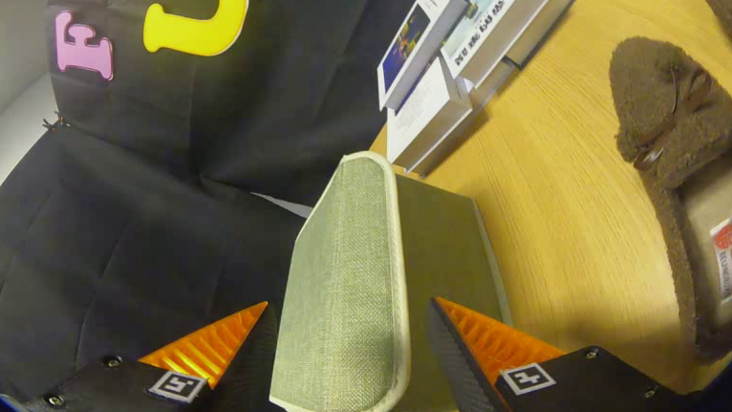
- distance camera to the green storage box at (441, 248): 28 centimetres
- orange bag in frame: 0
